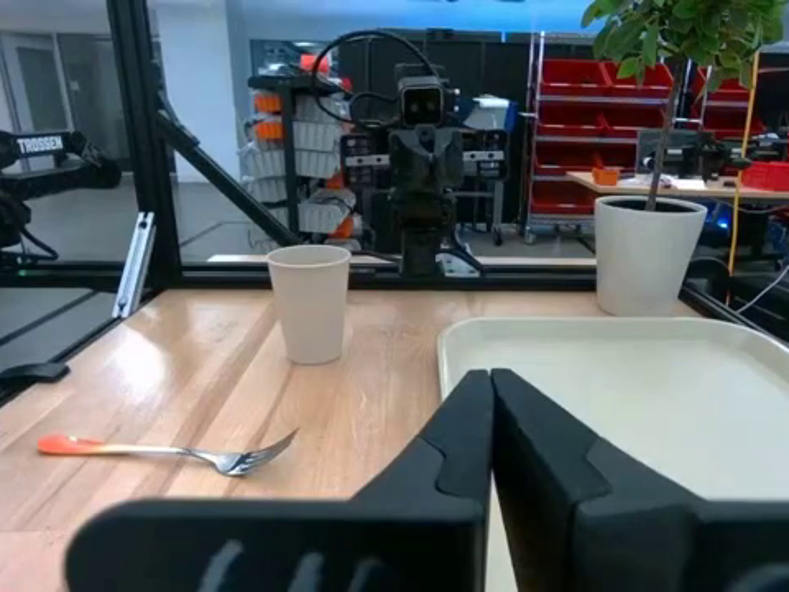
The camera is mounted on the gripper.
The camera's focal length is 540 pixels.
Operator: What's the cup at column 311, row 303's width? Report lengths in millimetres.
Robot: For the cup at column 311, row 303, the width is 66 mm.
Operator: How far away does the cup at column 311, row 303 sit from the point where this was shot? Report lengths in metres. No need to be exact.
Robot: Measured from the camera, the cup at column 311, row 303 is 0.50 m away.
